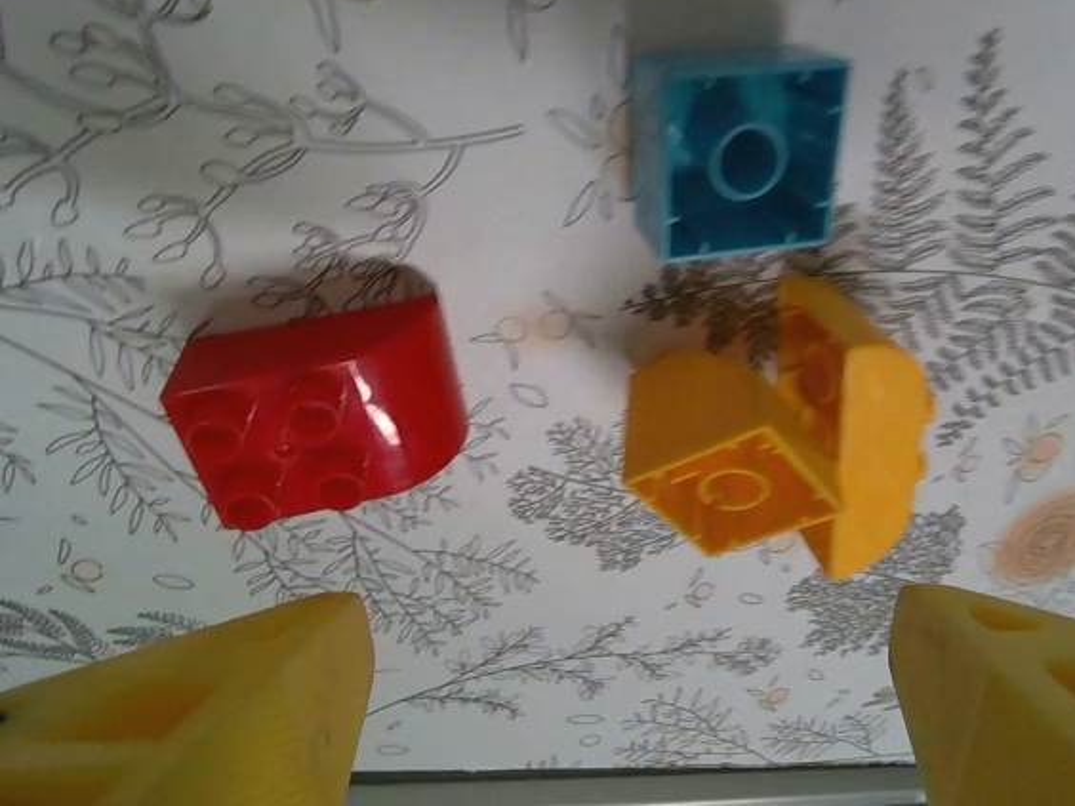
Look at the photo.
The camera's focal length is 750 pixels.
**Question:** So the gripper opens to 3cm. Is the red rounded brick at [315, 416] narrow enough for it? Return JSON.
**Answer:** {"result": false}

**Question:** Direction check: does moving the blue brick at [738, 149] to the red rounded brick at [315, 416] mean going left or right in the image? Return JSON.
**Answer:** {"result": "left"}

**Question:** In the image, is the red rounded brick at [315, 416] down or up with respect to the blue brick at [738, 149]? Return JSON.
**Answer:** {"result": "down"}

